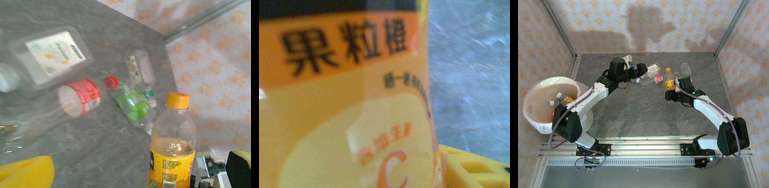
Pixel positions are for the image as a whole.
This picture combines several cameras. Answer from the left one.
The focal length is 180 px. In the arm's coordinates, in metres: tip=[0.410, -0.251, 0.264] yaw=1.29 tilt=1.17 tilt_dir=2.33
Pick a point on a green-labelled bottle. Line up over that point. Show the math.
Green-labelled bottle: at (132, 105)
Going straight down, the gripper lands at: (1, 174)
Error right in the picture: about 0.203 m
Error up in the picture: about 0.153 m
Picture right, in the arm's axes = (cos(yaw), sin(yaw)) = (cos(1.29), sin(1.29)) = (0.277, 0.961)
Picture up, in the arm's axes = (-sin(yaw), cos(yaw)) = (-0.961, 0.277)
Move = error right * picture right + error up * picture up = 0.203 * (0.277, 0.961) + 0.153 * (-0.961, 0.277) = (-0.091, 0.237) m
Target = tip + move = (0.410, -0.251) + (-0.091, 0.237) = (0.319, -0.014) m
Length of the move = sqrt((-0.091)^2 + 0.237^2) = 0.254 m
Lined up before the move (within 0.02 m)? 0.254 >= 0.02, so no
